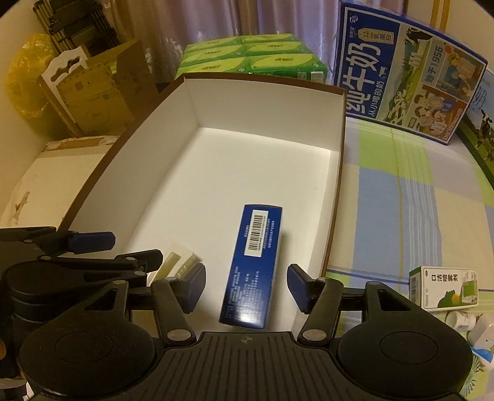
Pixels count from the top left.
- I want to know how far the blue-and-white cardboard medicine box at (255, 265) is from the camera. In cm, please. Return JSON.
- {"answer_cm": 20.0}
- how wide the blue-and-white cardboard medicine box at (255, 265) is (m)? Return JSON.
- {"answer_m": 0.039}
